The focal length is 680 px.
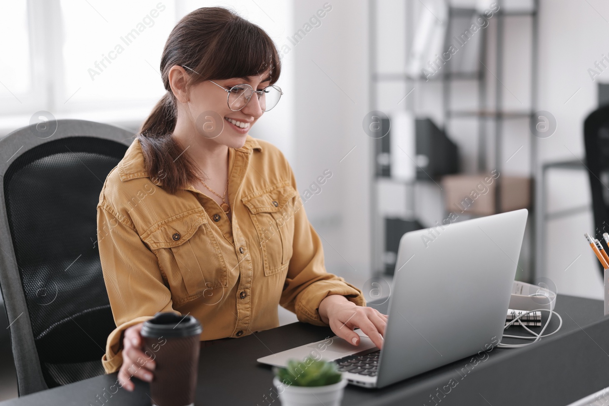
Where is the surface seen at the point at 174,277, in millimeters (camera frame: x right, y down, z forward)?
(-234, 133, 1221)

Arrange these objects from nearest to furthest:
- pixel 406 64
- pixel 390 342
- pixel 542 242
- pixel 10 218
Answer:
1. pixel 390 342
2. pixel 10 218
3. pixel 542 242
4. pixel 406 64

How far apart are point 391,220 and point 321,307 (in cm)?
265

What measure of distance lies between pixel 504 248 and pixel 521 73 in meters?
2.65

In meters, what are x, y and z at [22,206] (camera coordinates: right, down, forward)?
(-0.53, 0.01, 1.28)

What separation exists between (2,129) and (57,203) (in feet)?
6.70

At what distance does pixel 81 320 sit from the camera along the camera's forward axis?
132cm

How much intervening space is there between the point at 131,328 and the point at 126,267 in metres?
0.23

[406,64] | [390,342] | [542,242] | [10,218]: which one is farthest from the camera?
[406,64]

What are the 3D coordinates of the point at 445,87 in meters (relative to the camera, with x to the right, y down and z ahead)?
(0.76, -0.63, 3.72)

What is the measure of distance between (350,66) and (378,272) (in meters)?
1.28

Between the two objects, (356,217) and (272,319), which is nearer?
(272,319)

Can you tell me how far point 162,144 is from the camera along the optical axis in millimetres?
1299

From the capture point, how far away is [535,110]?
3313mm

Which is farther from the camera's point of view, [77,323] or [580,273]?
[580,273]

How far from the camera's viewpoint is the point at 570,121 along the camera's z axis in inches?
128

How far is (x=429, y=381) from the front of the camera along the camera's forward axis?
32.4 inches

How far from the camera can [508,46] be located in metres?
3.43

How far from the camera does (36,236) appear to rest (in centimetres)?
128

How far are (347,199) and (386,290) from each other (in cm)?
73

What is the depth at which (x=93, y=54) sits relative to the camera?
356 cm

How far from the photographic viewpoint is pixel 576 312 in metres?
1.24
